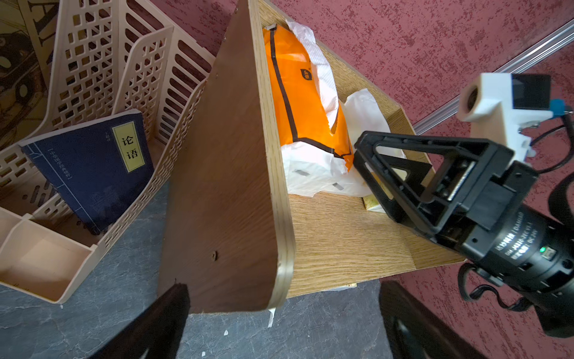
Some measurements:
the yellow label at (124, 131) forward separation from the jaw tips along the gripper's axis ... 25 cm
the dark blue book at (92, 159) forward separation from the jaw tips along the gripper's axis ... 21 cm
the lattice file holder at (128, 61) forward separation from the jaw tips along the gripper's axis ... 23 cm
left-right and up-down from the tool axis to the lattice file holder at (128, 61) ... 20 cm left; 10 cm up
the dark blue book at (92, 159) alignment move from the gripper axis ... 28 cm left; 2 cm down
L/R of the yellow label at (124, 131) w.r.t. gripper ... left
